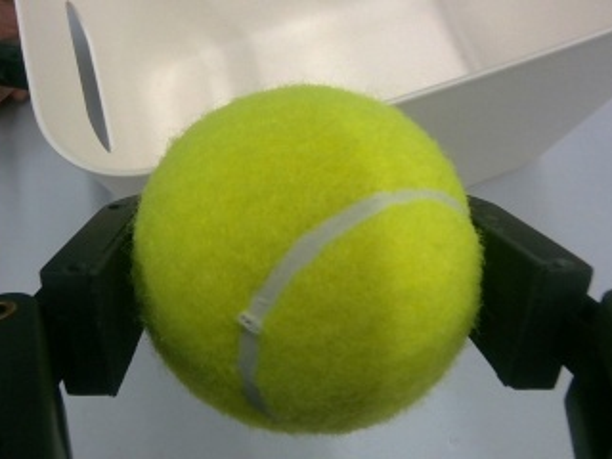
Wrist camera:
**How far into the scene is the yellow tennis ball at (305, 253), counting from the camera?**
roughly 6.3 cm

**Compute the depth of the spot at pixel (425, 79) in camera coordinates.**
roughly 30.3 cm

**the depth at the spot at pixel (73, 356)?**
roughly 7.1 cm

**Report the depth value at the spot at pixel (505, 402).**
roughly 23.7 cm

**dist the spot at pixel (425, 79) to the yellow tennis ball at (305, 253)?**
roughly 27.7 cm

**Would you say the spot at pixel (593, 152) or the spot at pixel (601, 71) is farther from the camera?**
the spot at pixel (593, 152)

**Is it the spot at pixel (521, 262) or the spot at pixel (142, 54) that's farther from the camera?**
the spot at pixel (142, 54)

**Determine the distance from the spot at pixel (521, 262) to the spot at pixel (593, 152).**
roughly 25.7 cm

